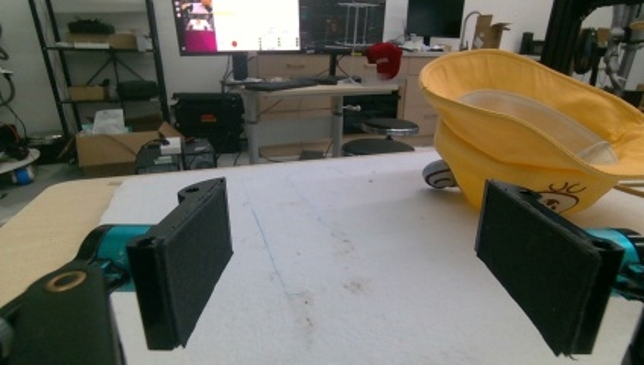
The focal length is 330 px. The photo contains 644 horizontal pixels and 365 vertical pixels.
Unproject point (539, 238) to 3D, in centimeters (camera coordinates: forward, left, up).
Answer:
(7.6, -5.1, -1.3)

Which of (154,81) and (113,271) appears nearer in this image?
(113,271)

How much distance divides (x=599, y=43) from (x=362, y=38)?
91.49 inches

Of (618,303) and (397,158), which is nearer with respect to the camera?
(618,303)

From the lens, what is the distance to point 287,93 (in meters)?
1.424

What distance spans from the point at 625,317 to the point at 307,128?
1964 mm

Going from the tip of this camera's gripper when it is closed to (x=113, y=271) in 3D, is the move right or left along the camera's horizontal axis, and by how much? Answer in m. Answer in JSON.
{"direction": "left", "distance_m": 0.054}

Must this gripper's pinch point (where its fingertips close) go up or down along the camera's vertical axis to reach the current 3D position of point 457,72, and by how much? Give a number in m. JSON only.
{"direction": "up", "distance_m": 0.119}

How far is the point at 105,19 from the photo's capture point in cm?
254.2

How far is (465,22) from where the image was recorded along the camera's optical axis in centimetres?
293.6

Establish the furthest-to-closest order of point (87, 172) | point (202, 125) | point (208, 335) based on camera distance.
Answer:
point (202, 125) → point (87, 172) → point (208, 335)

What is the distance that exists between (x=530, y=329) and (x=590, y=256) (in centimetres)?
14.8

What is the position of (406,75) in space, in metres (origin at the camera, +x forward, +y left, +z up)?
(2.871, -0.734, 0.934)

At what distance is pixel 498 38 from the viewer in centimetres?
288.2

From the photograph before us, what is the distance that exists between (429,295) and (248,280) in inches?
4.55

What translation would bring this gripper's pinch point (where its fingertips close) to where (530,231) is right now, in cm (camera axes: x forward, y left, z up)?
(-3.4, -4.1, -0.5)

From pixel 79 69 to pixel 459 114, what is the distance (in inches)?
128.85

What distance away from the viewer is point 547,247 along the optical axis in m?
0.073

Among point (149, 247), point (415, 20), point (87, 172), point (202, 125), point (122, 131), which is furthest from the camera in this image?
point (415, 20)

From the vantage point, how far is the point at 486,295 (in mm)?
204

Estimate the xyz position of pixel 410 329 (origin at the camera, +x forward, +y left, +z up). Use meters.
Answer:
(0.179, -0.048, -0.080)

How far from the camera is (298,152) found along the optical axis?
2.776 meters

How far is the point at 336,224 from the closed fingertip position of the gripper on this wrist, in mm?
177

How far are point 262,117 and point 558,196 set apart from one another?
2535 millimetres

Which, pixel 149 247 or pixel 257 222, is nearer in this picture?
pixel 149 247

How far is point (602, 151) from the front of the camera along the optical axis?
1.070 feet

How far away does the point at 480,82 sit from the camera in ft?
1.134
